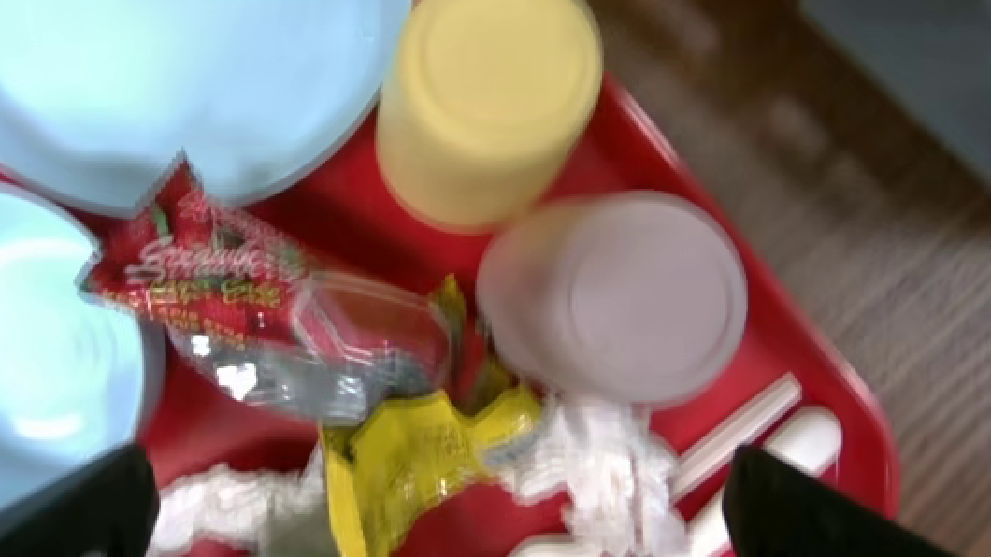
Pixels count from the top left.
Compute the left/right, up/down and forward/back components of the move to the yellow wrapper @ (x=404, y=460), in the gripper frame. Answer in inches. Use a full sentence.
Measured from the fingertips in the tool frame, the yellow wrapper @ (x=404, y=460) lies 0.5 inches to the left, 2.9 inches down and 3.1 inches forward.
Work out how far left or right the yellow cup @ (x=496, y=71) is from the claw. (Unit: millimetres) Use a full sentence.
The left/right displacement of the yellow cup @ (x=496, y=71) relative to the tool tip is 14 millimetres to the right.
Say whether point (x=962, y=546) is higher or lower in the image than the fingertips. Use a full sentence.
In the image, point (x=962, y=546) appears lower than the fingertips.
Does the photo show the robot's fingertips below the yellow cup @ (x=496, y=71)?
Yes.
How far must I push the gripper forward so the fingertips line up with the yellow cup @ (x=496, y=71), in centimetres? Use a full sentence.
The forward distance from the fingertips along the gripper's axis to the yellow cup @ (x=496, y=71) is 9.1 centimetres.
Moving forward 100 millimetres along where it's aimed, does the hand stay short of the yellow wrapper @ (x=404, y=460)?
no
